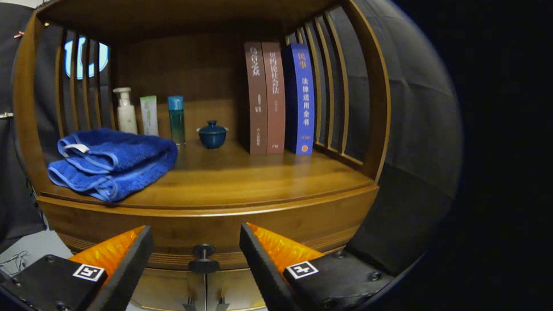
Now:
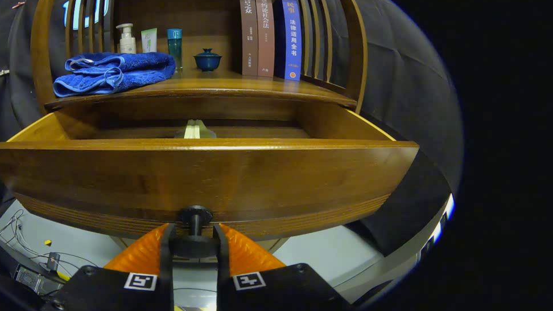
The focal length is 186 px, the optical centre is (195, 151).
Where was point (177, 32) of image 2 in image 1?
[178, 101]
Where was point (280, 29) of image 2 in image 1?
[291, 90]
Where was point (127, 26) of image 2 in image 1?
[124, 91]
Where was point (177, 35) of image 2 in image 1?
[179, 105]
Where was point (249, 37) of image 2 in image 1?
[257, 108]
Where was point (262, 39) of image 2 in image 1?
[271, 109]
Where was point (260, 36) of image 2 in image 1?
[270, 104]
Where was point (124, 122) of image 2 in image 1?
hidden
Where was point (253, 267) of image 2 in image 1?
on the gripper
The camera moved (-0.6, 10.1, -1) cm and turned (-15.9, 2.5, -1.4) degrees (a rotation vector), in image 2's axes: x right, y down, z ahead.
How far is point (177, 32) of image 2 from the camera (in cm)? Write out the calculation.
Match in image 1: (178, 101)
Lens distortion: too large to triangulate
Depth by eye ≈ 37.3 cm
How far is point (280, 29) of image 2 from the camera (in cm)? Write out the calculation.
Match in image 1: (291, 90)
Lens distortion: too large to triangulate
Depth by eye ≈ 30.0 cm
